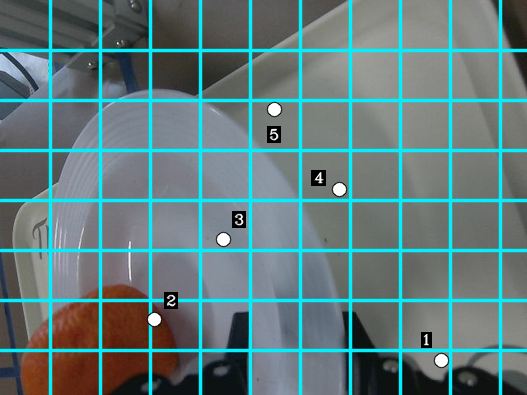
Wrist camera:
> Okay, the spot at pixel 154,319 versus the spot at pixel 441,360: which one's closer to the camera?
The spot at pixel 441,360.
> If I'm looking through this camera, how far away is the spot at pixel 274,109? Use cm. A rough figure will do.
Approximately 21 cm.
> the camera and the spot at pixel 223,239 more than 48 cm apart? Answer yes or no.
No.
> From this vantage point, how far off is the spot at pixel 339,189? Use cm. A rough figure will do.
Approximately 19 cm.
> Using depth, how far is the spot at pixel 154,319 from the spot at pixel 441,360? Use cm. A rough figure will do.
Approximately 14 cm.
